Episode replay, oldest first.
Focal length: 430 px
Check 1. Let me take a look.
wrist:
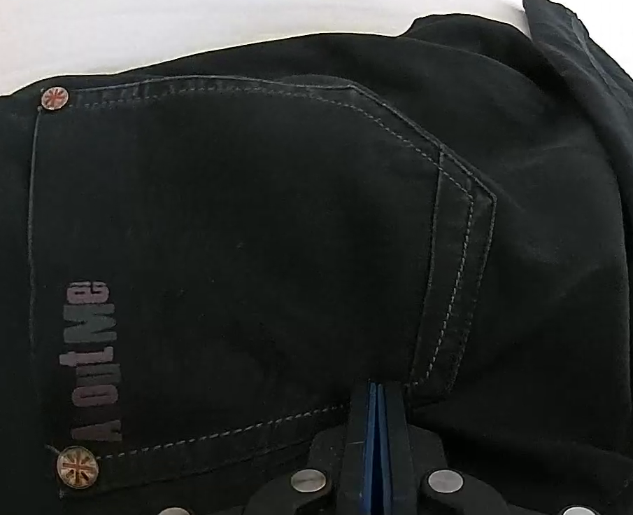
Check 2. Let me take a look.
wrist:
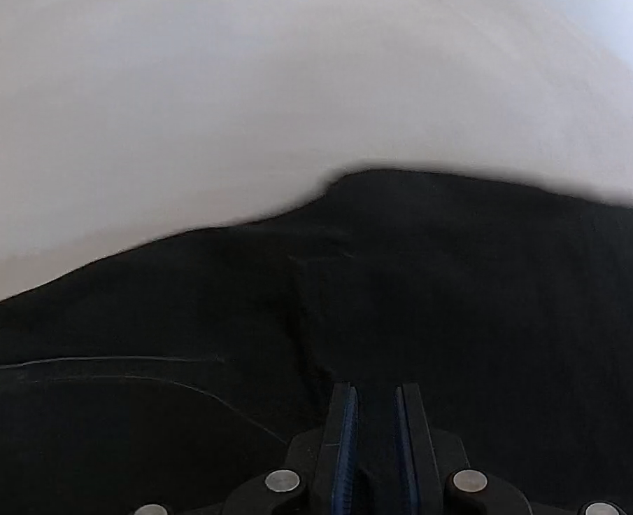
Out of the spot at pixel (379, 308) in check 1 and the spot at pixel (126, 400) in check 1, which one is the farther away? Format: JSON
{"answer": "spot at pixel (379, 308) in check 1"}
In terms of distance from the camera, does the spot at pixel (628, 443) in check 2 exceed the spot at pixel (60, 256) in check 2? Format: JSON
{"answer": false}
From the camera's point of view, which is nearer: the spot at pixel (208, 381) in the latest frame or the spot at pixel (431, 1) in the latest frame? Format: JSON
{"answer": "spot at pixel (208, 381) in the latest frame"}
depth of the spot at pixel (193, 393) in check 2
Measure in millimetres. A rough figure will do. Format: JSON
{"answer_mm": 162}
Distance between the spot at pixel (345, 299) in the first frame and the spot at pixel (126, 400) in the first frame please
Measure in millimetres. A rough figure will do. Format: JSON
{"answer_mm": 72}
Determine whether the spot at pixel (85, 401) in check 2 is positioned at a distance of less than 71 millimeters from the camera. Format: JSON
{"answer": false}
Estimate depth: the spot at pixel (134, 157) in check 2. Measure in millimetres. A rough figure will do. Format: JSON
{"answer_mm": 269}
